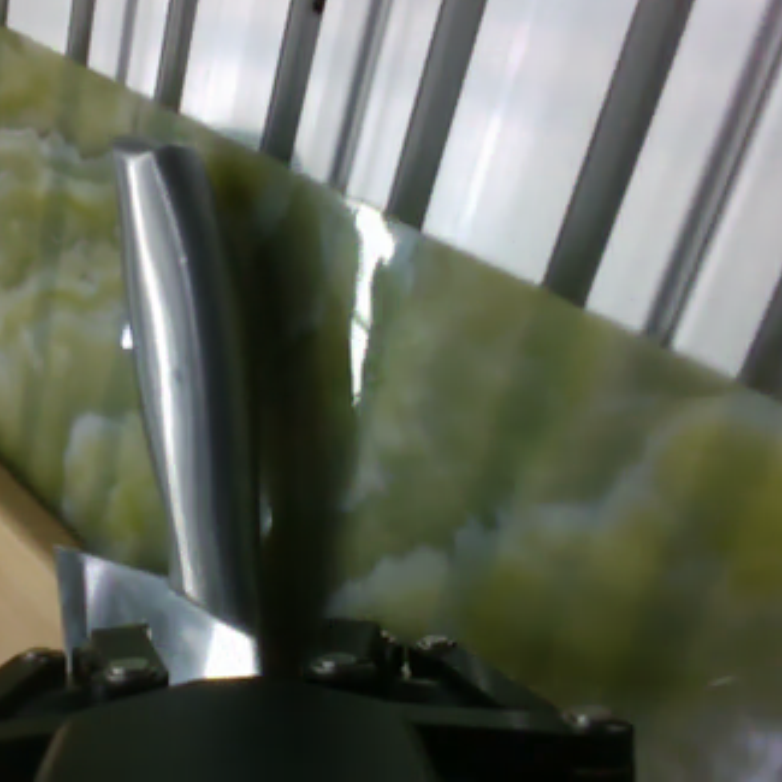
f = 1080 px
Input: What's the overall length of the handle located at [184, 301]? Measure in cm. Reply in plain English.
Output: It measures roughly 11.2 cm.
